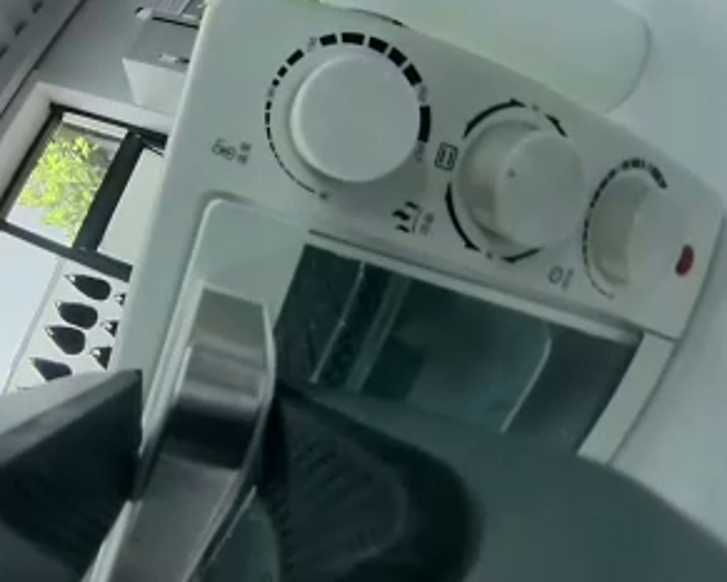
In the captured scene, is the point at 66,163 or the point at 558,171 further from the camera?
the point at 66,163

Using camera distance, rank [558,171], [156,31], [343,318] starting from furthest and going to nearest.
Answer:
[156,31] > [343,318] > [558,171]

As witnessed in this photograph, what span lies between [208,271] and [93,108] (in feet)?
8.331

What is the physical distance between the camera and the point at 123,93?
169.0 centimetres

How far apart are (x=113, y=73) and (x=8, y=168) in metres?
0.964

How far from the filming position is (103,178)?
1907 mm

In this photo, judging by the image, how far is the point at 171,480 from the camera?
8.4 centimetres

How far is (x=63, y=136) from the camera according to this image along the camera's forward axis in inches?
71.85

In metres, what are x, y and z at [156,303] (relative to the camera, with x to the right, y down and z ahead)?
(-0.073, 0.007, 0.124)

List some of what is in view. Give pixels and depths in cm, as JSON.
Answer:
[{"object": "door handle", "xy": [183, 483], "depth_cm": 8.5}]

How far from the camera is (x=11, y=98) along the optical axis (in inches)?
55.69

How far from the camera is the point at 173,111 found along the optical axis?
172.9 cm

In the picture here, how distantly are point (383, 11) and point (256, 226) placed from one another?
0.189 meters

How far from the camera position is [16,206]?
5.427 ft

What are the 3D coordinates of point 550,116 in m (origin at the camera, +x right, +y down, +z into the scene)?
(0.070, -0.056, 0.129)

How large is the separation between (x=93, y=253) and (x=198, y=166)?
2.206 meters

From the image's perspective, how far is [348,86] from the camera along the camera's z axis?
0.315ft
